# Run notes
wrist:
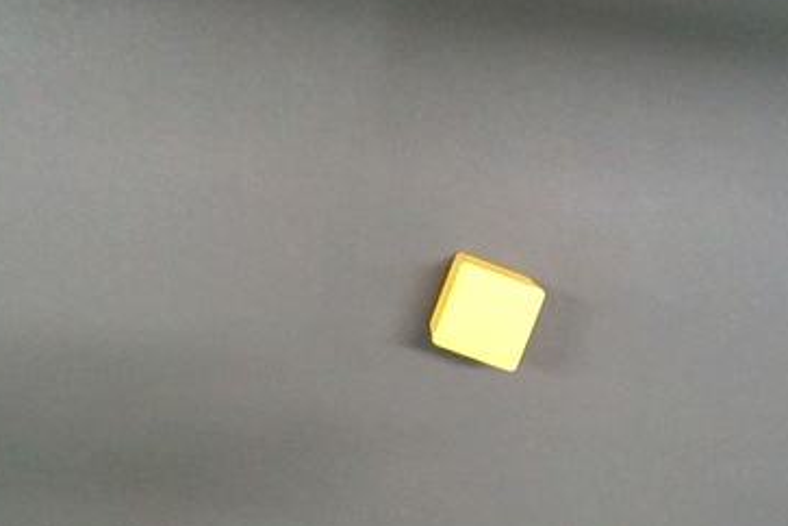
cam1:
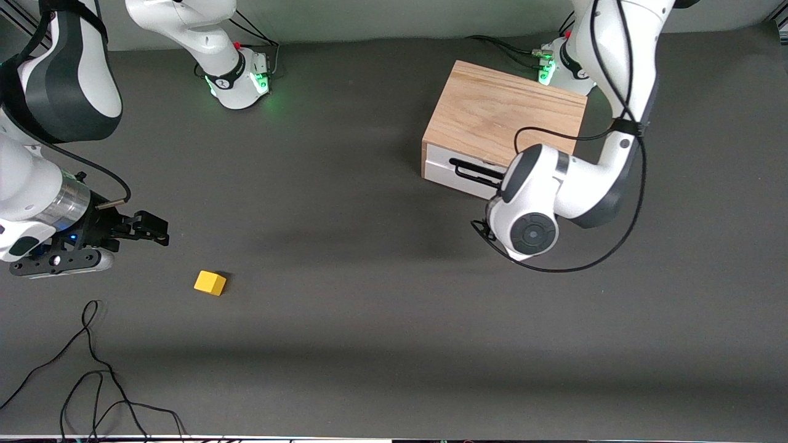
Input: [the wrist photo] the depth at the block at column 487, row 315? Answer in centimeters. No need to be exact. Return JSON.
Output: {"result_cm": 47}
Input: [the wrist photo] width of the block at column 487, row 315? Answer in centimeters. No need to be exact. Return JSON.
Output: {"result_cm": 6}
